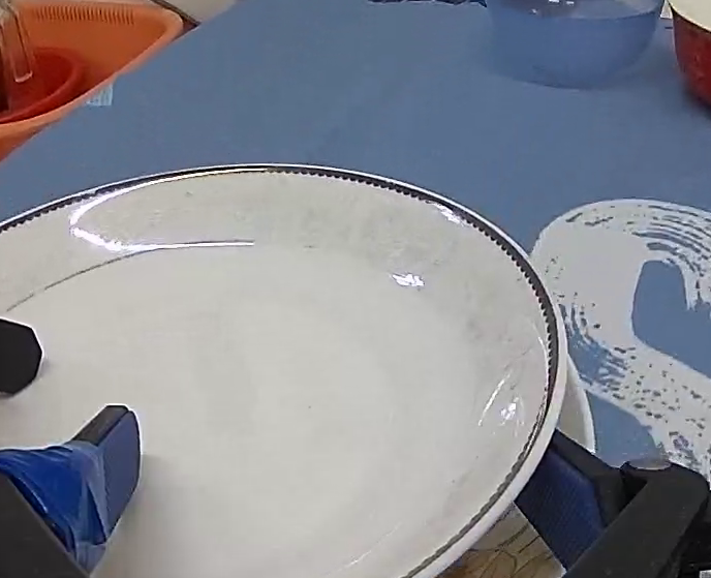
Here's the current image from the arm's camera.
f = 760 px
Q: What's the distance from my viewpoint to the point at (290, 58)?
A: 45.2 centimeters.
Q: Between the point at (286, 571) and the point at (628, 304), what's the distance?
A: 17.5 centimeters.
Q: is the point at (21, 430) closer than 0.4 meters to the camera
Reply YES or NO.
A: YES.
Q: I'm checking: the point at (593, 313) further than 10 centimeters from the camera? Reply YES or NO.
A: YES.
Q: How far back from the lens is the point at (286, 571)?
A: 13.1 centimeters.
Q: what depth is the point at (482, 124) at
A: 36.7 centimeters.
